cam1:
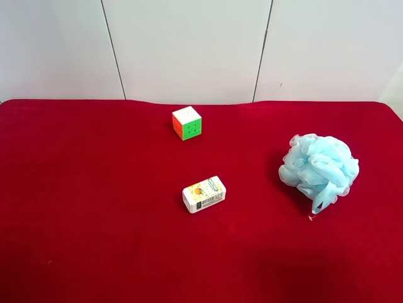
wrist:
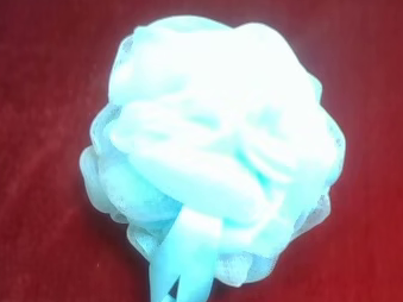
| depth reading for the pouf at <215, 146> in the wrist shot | 0.337 metres. |
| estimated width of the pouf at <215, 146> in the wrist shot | 0.138 metres. |
